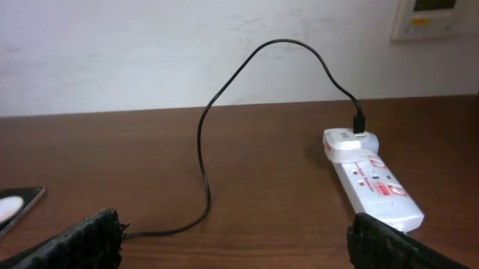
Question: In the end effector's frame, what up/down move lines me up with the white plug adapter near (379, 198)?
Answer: down: 116 mm

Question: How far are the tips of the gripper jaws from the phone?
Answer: 415 mm

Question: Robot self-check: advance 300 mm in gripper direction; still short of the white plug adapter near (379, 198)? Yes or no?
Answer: no

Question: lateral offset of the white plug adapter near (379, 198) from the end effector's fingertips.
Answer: right: 167 mm

